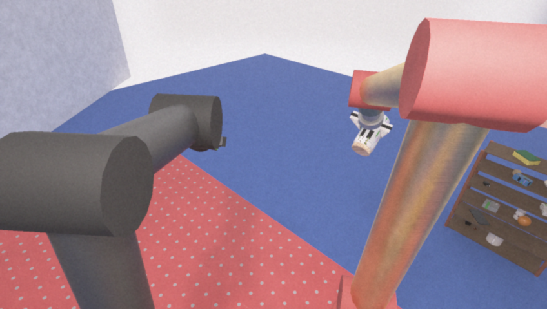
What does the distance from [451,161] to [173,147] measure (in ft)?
1.166

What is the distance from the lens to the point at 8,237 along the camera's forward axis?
87.7cm

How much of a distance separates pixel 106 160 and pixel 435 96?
296 millimetres

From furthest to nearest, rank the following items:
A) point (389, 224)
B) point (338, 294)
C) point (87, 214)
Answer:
point (338, 294) > point (389, 224) > point (87, 214)

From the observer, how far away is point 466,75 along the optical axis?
0.244 m

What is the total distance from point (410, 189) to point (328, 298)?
0.508 m

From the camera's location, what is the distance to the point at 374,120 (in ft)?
2.813

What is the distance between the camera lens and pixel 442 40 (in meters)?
0.247

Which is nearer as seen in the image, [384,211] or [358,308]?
[384,211]

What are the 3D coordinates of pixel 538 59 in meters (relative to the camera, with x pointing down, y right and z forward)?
(-0.076, 0.213, 0.233)

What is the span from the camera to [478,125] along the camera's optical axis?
0.906ft

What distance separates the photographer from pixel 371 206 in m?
2.288

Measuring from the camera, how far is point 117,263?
1.054ft

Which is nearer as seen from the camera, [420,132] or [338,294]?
[420,132]

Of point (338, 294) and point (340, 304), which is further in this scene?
point (338, 294)

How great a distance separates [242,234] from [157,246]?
0.254 metres

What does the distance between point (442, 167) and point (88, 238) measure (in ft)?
1.232

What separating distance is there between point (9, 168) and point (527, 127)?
0.460 meters

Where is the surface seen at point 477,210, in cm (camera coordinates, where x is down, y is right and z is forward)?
(40.0, 146.4, 207.7)

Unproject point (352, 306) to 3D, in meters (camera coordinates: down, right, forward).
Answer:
(0.309, 0.160, 0.586)

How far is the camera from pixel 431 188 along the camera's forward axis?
337 millimetres

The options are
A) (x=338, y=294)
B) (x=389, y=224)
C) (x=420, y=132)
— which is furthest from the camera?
(x=338, y=294)

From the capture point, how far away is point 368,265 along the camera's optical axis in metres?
0.491
